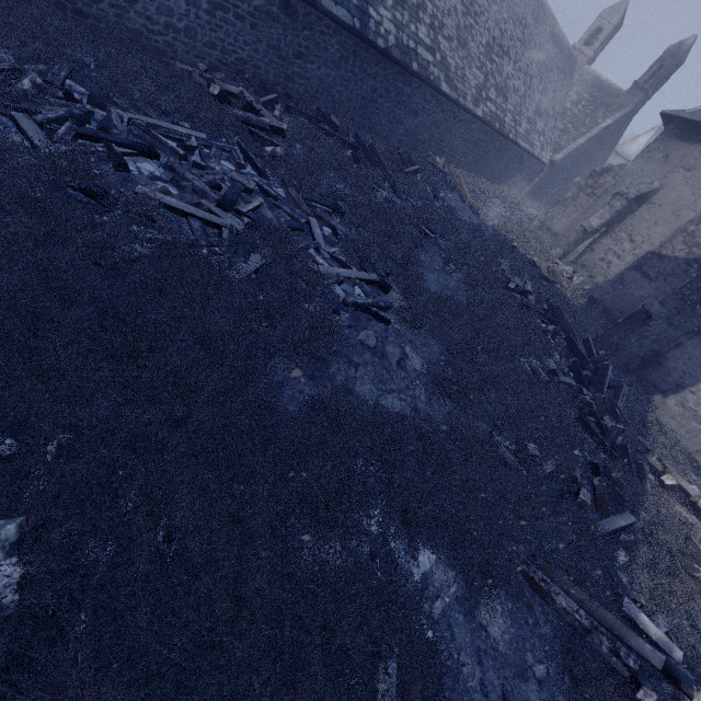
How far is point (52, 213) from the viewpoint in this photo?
4078 millimetres

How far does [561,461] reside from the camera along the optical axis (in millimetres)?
6090

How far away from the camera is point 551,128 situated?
25219 millimetres

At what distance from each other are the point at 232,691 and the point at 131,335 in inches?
122

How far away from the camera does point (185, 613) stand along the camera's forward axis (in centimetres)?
248

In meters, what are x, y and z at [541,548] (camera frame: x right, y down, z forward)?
(2.74, 2.83, 5.02)

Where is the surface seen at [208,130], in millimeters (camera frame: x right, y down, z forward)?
(-3072, -4756, 7590)

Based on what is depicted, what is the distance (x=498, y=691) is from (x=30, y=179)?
308 inches

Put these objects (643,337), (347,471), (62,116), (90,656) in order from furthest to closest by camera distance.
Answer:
(643,337) → (62,116) → (347,471) → (90,656)

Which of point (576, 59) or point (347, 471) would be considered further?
point (576, 59)

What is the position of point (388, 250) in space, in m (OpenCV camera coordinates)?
(0.84, -2.24, 7.82)

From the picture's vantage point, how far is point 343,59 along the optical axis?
11250 mm

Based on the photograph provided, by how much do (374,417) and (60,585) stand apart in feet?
10.4

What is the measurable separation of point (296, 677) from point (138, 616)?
1217 mm

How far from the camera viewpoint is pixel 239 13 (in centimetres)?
885

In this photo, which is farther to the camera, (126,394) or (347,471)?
(347,471)

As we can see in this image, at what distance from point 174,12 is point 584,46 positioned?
34.5 m

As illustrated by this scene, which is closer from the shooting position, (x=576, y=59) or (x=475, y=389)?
(x=475, y=389)

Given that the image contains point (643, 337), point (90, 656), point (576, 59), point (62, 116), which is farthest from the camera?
point (576, 59)

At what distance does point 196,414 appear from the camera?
11.1 ft

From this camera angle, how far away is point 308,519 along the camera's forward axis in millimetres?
3408

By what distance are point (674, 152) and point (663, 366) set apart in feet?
35.5

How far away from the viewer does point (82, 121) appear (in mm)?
5492
